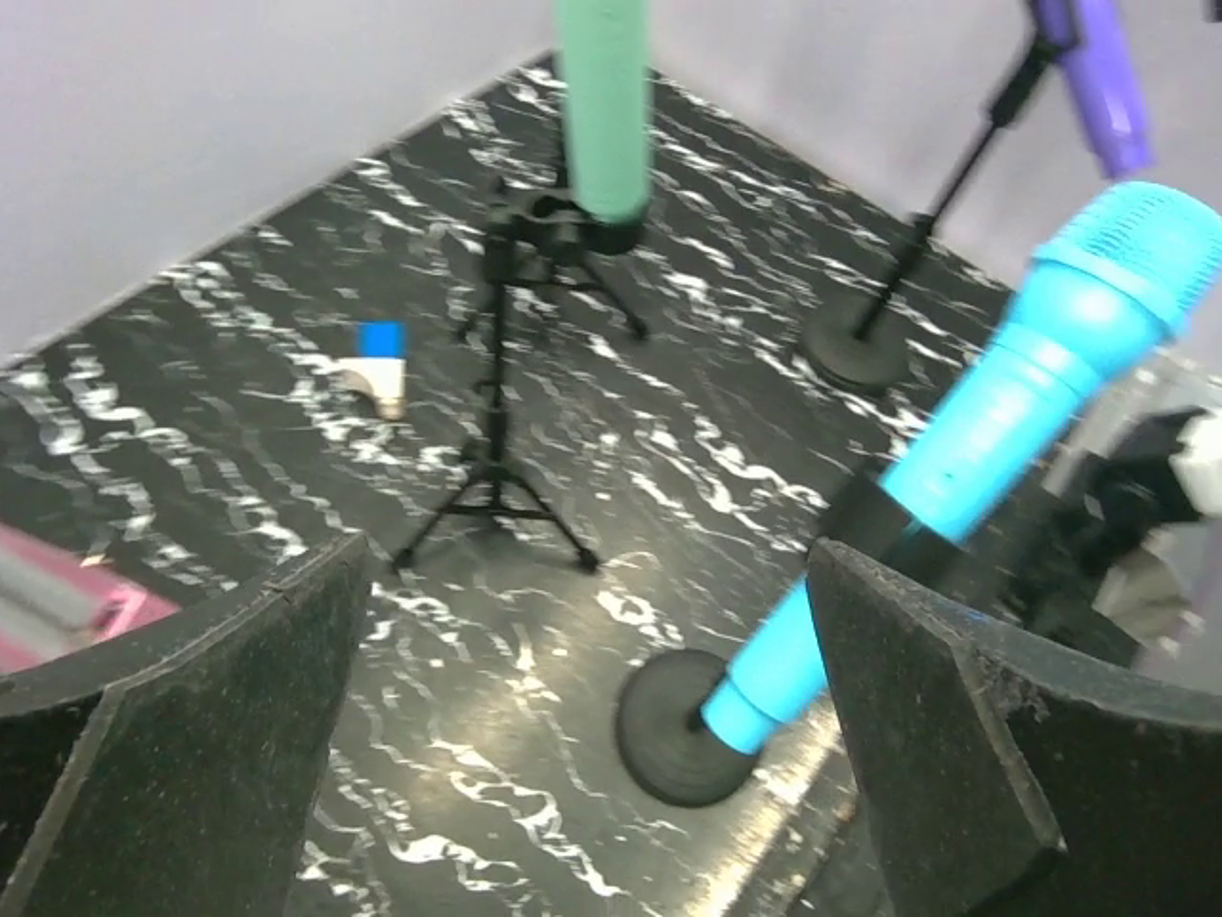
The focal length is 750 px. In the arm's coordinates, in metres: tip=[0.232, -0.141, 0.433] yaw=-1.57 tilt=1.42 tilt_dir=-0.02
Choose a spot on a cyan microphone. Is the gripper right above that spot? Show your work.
Cyan microphone: pixel (993, 421)
Spot straight below the gripper: (517, 809)
Gap right in the picture ≈ 0.137 m
Gap up in the picture ≈ 0.075 m
Picture right, in the arm's axes = (cos(yaw), sin(yaw)) = (cos(-1.57), sin(-1.57)) = (0.001, -1.000)
Picture up, in the arm's axes = (-sin(yaw), cos(yaw)) = (1.000, 0.001)
Move = gap right · picture right + gap up · picture up = 0.137 · (0.001, -1.000) + 0.075 · (1.000, 0.001) = (0.075, -0.137) m
Goal = tip + move = (0.232, -0.141) + (0.075, -0.137) = (0.307, -0.278) m
Distance to move = √(0.075² + (-0.137)²) = 0.156 m
Lined up (within 0.02 m)? 0.156 ≥ 0.02, so no
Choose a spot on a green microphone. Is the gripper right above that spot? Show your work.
Green microphone: pixel (606, 104)
Spot straight below the gripper: (517, 809)
Gap right in the picture ≈ 0.008 m
Gap up in the picture ≈ 0.199 m
Picture right, in the arm's axes = (cos(yaw), sin(yaw)) = (cos(-1.57), sin(-1.57)) = (0.001, -1.000)
Picture up, in the arm's axes = (-sin(yaw), cos(yaw)) = (1.000, 0.001)
Move = gap right · picture right + gap up · picture up = 0.008 · (0.001, -1.000) + 0.199 · (1.000, 0.001) = (0.199, -0.008) m
Goal = tip + move = (0.232, -0.141) + (0.199, -0.008) = (0.431, -0.149) m
Distance to move = √(0.199² + (-0.008)²) = 0.199 m
Lined up (within 0.02 m)? 0.199 ≥ 0.02, so no
